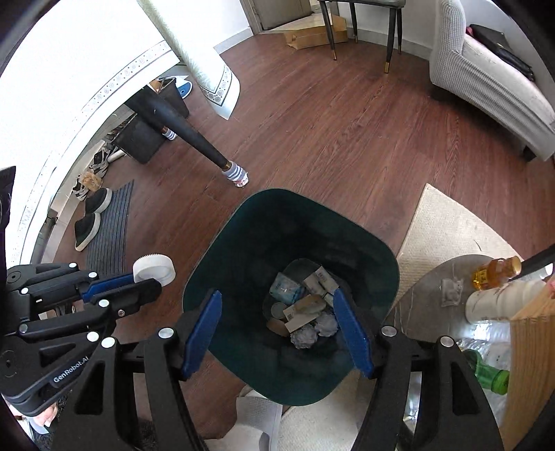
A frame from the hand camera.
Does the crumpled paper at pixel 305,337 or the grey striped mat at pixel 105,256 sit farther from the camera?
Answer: grey striped mat
